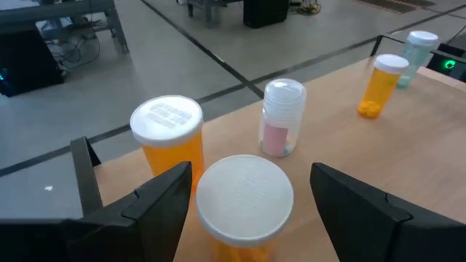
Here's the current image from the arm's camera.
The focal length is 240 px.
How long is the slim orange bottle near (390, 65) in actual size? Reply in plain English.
The longest measurement of the slim orange bottle near (390, 65) is around 6.5 cm.

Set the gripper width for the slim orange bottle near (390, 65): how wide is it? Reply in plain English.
For the slim orange bottle near (390, 65), the width is 2.4 cm.

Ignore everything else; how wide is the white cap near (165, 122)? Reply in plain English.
From the image, the width of the white cap near (165, 122) is estimated at 4.5 cm.

